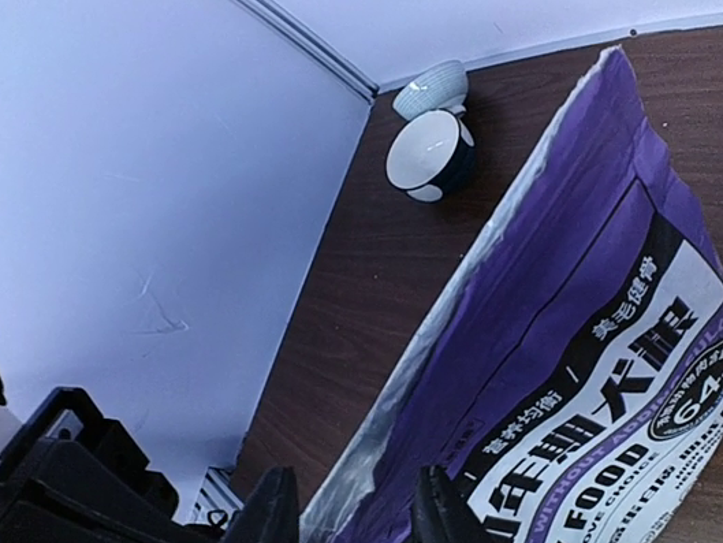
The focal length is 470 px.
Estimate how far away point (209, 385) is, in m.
0.672
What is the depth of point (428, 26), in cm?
63.2
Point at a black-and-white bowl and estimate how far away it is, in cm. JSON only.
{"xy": [429, 162], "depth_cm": 52.0}
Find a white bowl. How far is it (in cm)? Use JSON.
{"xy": [442, 86], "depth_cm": 55.5}
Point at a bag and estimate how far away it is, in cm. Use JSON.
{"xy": [569, 376], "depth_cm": 12.5}
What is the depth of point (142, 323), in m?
0.610
